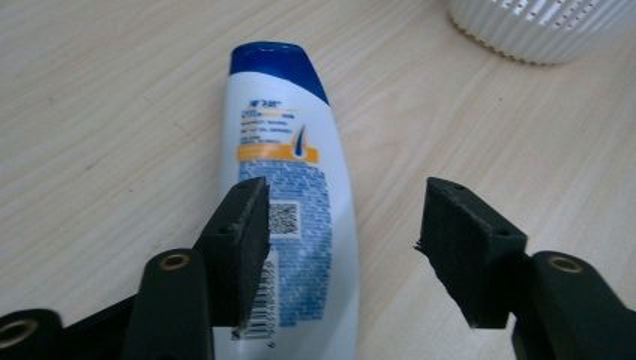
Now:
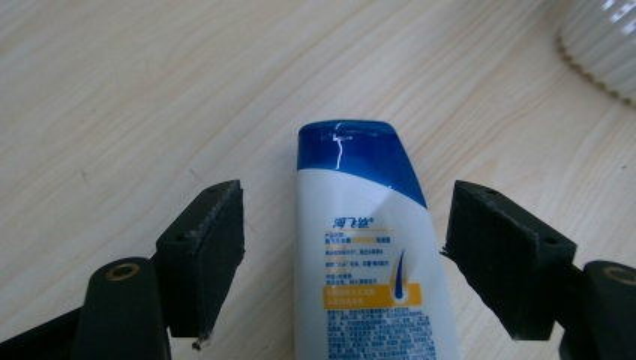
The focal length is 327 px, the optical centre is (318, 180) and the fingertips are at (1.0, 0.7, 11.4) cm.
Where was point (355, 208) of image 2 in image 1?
[267, 95]
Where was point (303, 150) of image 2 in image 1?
[232, 63]
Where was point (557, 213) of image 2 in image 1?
[447, 131]
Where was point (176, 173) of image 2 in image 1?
[132, 99]
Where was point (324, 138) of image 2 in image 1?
[249, 52]
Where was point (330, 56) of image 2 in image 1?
[267, 20]
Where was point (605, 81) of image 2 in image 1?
[483, 39]
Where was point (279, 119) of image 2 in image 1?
[222, 63]
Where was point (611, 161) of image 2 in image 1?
[490, 95]
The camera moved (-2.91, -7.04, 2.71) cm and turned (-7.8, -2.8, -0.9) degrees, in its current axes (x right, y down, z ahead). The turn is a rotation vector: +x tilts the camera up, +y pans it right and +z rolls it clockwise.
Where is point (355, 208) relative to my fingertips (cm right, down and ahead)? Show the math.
Same point in image 1: (267, 95)
Lens distortion: small
Corrected for the turn = (267, 95) rotated by (7.8, 2.8, 0.9) degrees = (283, 45)
Parallax in y = 45 - 208 = -163 px
Pixels from centre = 45 - 180 = -135 px
Depth = (focal length * move down - pixels from centre * move ahead) / parallax = (327 * (-7.04) - (-135) * 2.71) / (-163) = (-2302.08 - (-365.85)) / (-163) = -1936.23 / (-163) = 11.9 cm
Right of the camera = (x - centre x) * depth / focal length = (355 - 318) * 11.9 / 327 = 1.3 cm
Down from the camera = (y - centre y) * depth / focal length = (208 - 180) * 11.9 / 327 = 1.0 cm
Offset = (right, down, depth) - fingertips = (1.3, 1.0, 11.9) - (1.0, 0.7, 11.4) = (0.3, 0.3, 0.5) cm
Is that point where the fingertips would close? yes
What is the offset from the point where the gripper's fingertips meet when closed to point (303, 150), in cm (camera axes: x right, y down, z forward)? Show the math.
Same point in image 1: (232, 63)
Lens distortion: small
Corrected for the turn = (232, 63) rotated by (7.8, 2.8, 0.9) degrees = (246, 10)
Parallax in y = 10 - 150 = -140 px
Pixels from centre = 10 - 180 = -170 px
Depth = (focal length * move down - pixels from centre * move ahead) / parallax = (327 * (-7.04) - (-170) * 2.71) / (-140) = (-2302.08 - (-460.7)) / (-140) = -1841.38 / (-140) = 13.2 cm
Right of the camera = (x - centre x) * depth / focal length = (303 - 318) * 13.2 / 327 = -0.6 cm
Down from the camera = (y - centre y) * depth / focal length = (150 - 180) * 13.2 / 327 = -1.2 cm
Offset = (right, down, depth) - fingertips = (-0.6, -1.2, 13.2) - (1.0, 0.7, 11.4) = (-1.6, -1.9, 1.8) cm
Is that point where the fingertips would close? no
